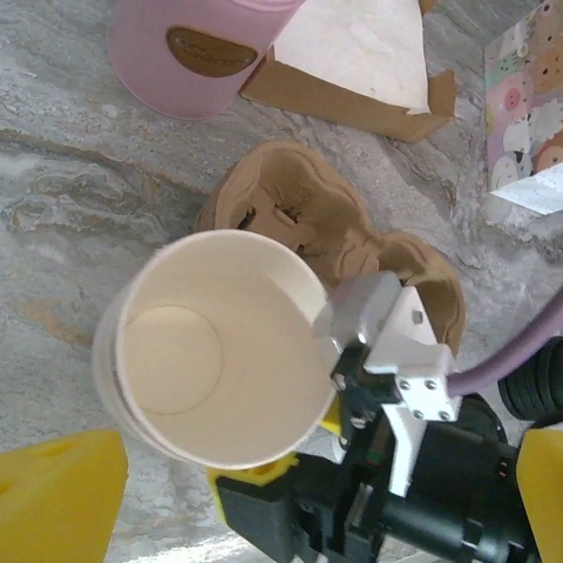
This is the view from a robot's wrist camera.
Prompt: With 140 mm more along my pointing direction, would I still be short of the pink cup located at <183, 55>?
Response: yes

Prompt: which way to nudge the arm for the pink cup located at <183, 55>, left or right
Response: left

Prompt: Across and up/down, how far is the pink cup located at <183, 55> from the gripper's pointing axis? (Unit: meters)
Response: left: 0.089 and up: 0.076

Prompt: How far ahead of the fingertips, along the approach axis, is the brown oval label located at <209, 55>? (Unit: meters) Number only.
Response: 0.255

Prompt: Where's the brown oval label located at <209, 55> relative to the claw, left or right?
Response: left

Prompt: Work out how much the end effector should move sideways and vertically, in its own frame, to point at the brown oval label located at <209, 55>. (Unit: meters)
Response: left: 0.072 and up: 0.076

